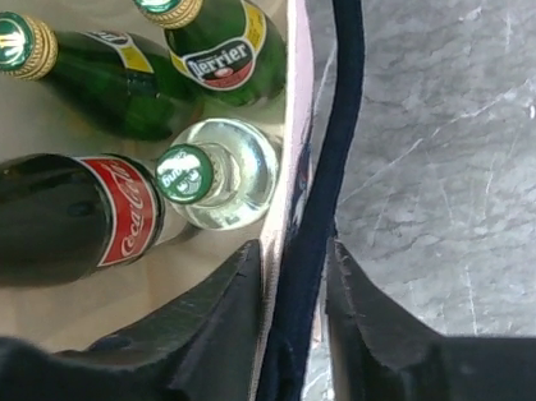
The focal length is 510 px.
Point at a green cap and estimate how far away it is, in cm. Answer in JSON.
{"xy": [186, 174], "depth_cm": 22.4}
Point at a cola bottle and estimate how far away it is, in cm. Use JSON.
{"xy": [40, 219], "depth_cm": 19.7}
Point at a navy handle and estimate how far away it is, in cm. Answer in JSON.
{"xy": [282, 372], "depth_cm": 12.9}
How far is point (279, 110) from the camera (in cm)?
36.9
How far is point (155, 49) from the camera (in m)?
0.309
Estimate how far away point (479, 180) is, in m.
0.376
